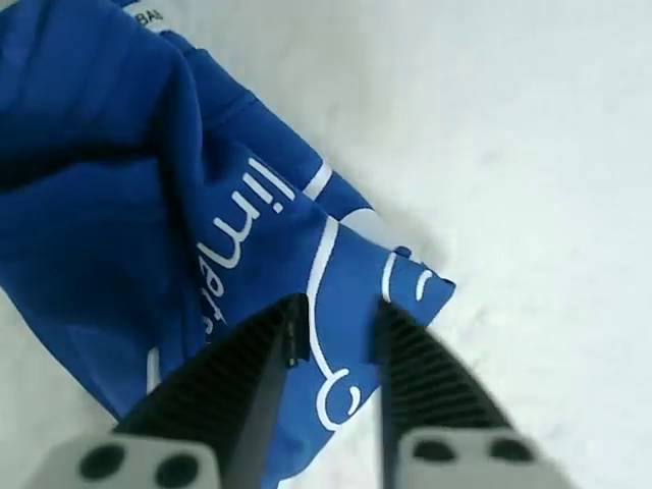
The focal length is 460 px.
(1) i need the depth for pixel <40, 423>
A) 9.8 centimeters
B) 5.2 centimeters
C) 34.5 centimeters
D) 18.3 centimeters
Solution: D
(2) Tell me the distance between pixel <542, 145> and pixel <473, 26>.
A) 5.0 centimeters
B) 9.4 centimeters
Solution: A
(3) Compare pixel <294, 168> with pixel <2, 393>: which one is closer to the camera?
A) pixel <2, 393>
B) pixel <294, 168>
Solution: B
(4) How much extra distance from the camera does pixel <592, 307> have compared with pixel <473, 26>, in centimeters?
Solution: 2.8 centimeters
